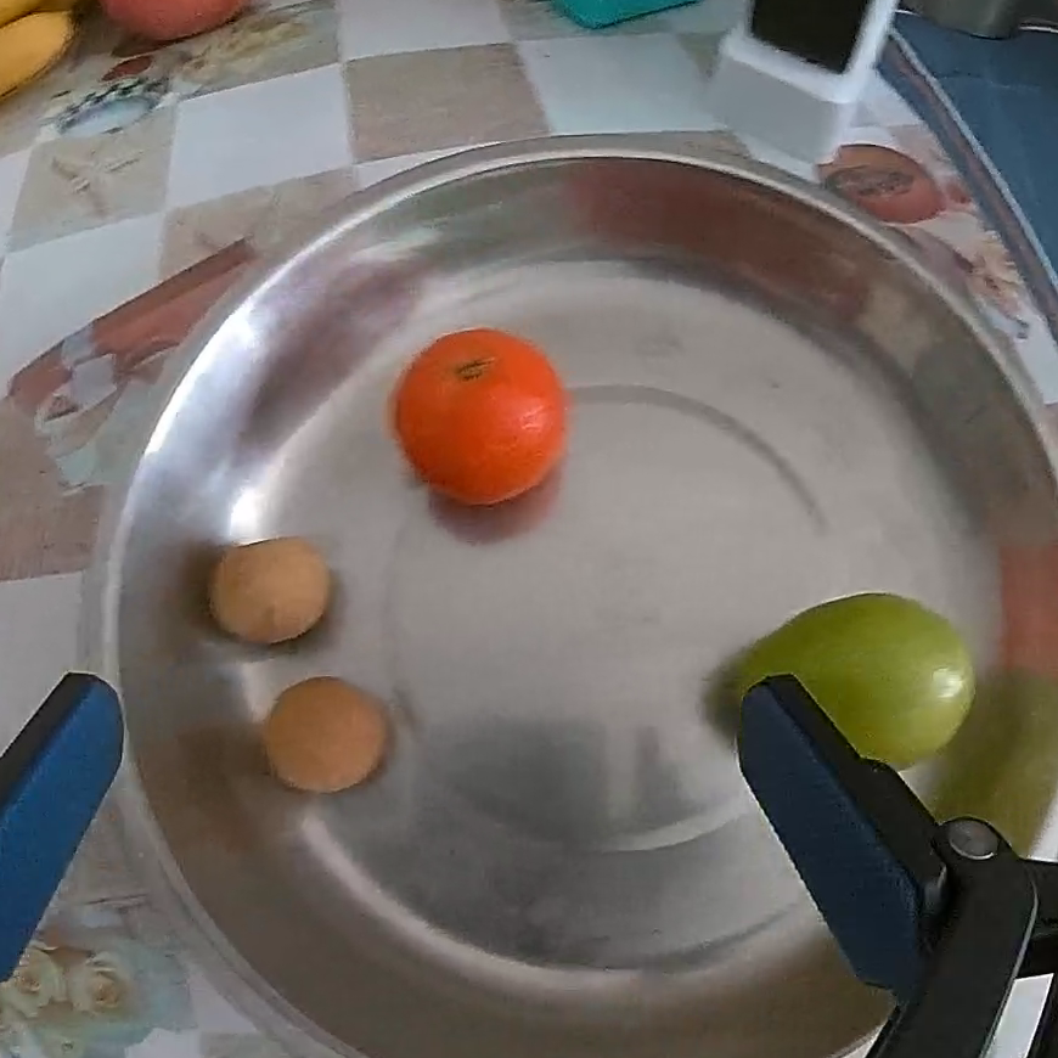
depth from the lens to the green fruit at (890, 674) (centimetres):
12
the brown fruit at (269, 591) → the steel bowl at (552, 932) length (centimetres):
10
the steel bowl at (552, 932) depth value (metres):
0.14
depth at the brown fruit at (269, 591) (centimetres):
16
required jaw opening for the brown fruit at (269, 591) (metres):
0.03
